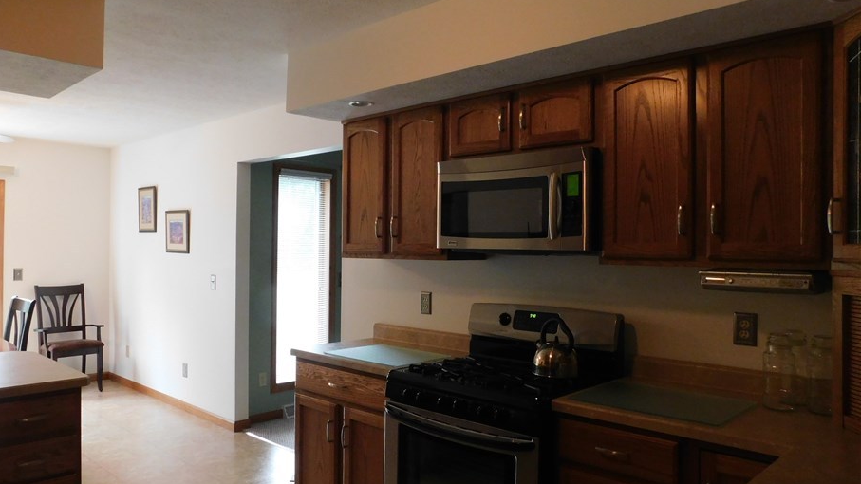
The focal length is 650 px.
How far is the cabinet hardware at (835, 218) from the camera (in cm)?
191.0
